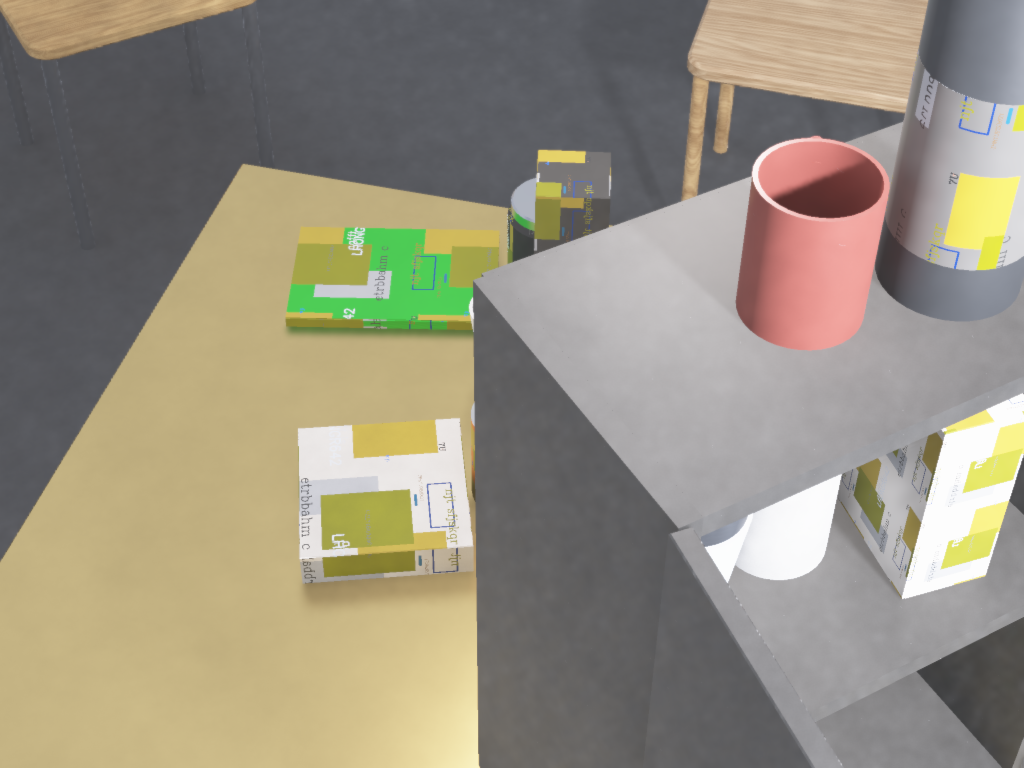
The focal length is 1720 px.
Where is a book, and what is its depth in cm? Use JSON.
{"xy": [388, 277], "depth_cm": 182.7}
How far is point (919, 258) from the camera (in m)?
1.000
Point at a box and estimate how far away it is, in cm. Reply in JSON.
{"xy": [383, 501], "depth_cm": 156.8}
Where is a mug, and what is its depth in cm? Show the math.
Location: (807, 256)
Endpoints: (787, 347), (829, 140)
Size in the image = √((829 - 787)² + (347 - 140)²) = 211 px
True size ≈ 12.1 cm
Depth = focal length · true size / size in the image = 1720 · 12.1 / 211 = 98.6 cm
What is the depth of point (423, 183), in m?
3.466
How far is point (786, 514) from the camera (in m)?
1.156
